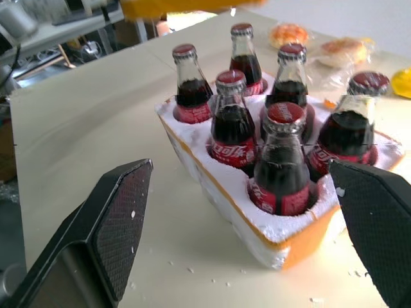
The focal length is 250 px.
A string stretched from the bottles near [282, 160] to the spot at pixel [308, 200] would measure 56 mm.
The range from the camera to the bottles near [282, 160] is 193 mm.
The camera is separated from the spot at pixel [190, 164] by 321 mm.
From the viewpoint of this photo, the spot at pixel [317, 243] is 254 mm away.
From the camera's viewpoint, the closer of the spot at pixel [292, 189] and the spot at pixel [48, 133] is the spot at pixel [292, 189].
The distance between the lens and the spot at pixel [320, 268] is 266 mm.
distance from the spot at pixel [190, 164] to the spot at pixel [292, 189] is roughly 146 mm
